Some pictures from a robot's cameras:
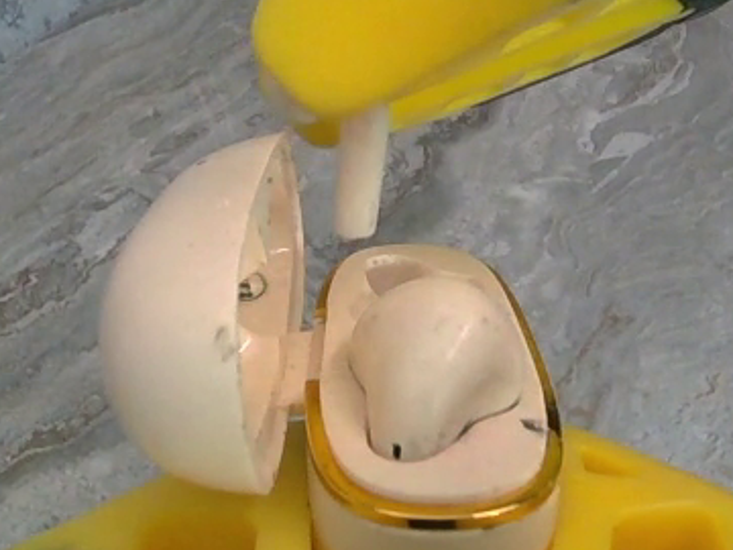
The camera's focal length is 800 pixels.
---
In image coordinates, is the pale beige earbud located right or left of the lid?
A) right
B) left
A
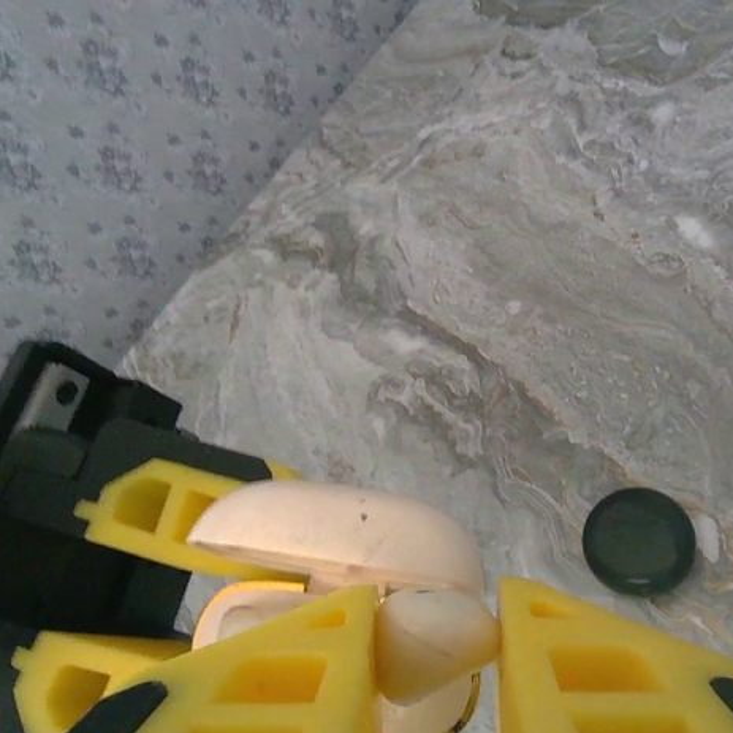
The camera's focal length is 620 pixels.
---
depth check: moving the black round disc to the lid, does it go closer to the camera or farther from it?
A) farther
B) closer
B
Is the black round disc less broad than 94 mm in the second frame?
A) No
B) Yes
B
